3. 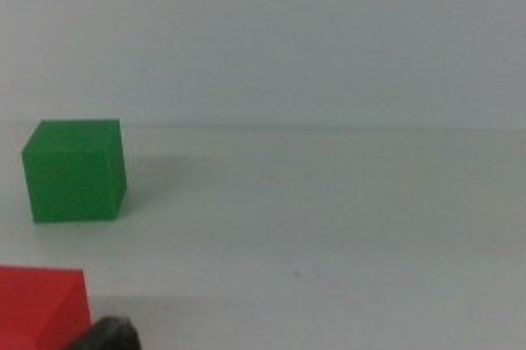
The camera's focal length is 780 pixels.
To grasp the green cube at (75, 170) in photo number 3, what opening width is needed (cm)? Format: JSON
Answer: {"answer_cm": 6.2}
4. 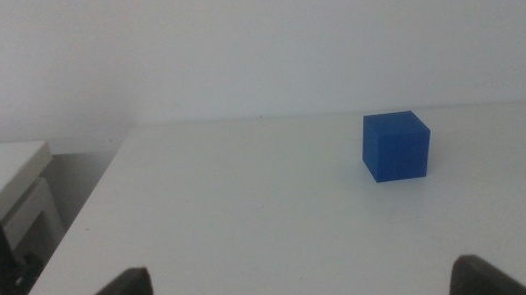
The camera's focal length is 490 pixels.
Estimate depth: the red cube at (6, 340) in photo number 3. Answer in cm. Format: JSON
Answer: {"answer_cm": 33.1}
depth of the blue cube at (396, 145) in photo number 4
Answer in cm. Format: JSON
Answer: {"answer_cm": 46.6}
